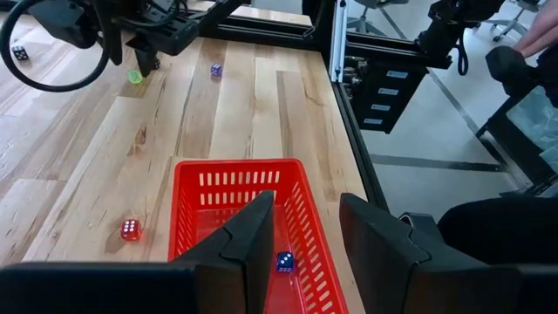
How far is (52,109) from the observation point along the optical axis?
0.343 metres

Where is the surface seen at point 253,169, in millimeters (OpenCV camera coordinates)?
(-26, 10, 264)

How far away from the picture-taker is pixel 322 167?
1.146 ft

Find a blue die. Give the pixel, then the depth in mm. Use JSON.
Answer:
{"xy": [285, 261], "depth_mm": 244}

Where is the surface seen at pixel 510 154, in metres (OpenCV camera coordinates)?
(1.477, -0.028, 1.796)

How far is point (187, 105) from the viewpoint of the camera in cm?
38.9

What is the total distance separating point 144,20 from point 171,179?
166 millimetres

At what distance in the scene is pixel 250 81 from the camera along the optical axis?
456 mm

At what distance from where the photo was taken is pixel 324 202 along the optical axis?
31.4 cm

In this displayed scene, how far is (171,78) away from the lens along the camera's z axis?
0.426 meters

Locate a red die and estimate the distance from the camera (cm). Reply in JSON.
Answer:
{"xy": [132, 228], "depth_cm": 24.4}

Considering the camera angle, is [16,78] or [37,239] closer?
[37,239]

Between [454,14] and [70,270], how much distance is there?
25.76 inches

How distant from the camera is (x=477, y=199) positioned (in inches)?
62.08

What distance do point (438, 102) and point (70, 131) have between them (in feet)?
8.222

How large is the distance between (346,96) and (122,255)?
1.268ft

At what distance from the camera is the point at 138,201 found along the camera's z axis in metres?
0.278

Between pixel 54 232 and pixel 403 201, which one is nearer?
pixel 54 232

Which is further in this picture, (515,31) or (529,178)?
(515,31)
